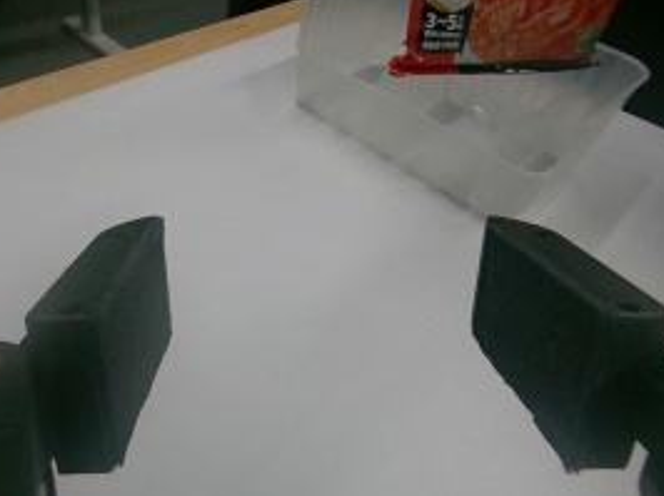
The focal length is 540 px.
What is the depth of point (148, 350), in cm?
9.4
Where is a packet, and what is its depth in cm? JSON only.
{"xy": [493, 21], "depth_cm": 36.6}
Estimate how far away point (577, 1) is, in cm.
35.3
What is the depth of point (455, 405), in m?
0.29
